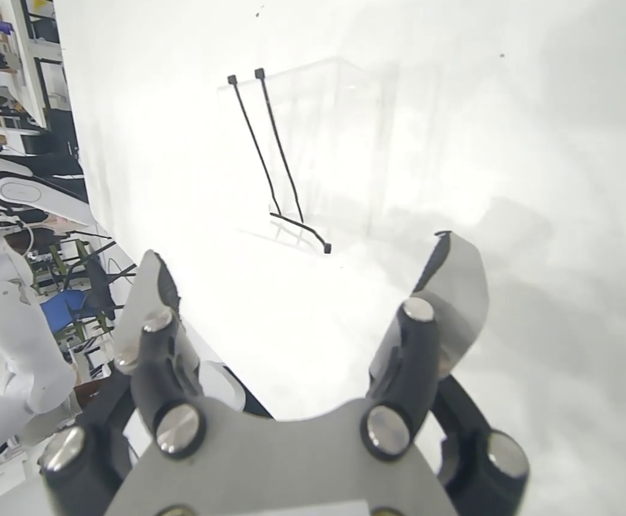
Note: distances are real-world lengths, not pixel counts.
Distance (the point at [249, 152], the point at [20, 130]) = 285.0 cm
depth at the point at [249, 152] = 21.9 cm
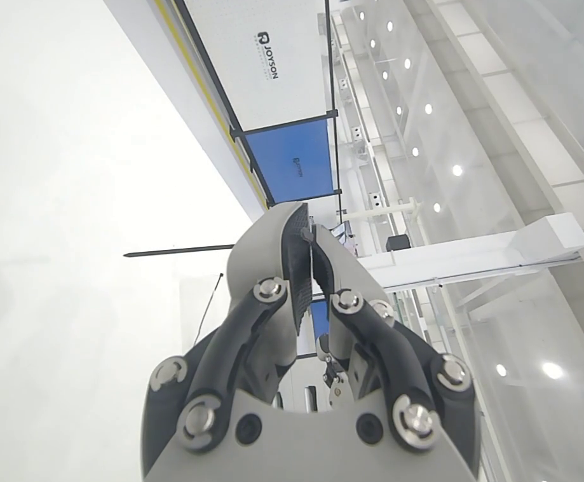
Distance (the point at [334, 219], the point at [271, 348]) = 357.2 cm
depth at the point at [515, 289] = 342.3 cm
